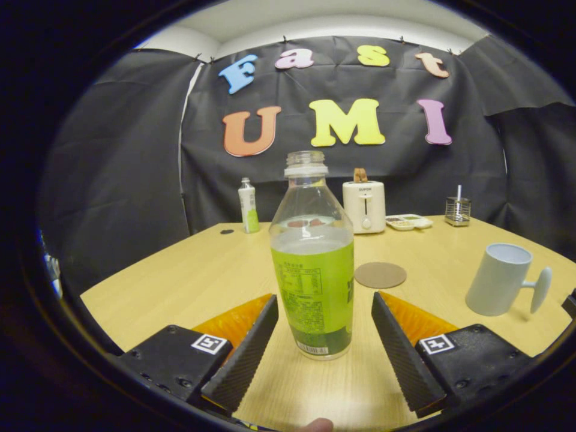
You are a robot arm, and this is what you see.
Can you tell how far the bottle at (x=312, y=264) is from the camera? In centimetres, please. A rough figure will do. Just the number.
12
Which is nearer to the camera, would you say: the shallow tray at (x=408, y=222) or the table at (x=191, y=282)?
table
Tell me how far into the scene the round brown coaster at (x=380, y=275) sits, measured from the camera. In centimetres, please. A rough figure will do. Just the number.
29
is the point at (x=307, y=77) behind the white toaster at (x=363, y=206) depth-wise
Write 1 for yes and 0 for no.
1
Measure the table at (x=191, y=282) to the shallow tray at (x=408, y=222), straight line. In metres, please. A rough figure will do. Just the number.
0.63
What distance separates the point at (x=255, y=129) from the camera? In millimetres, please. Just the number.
830
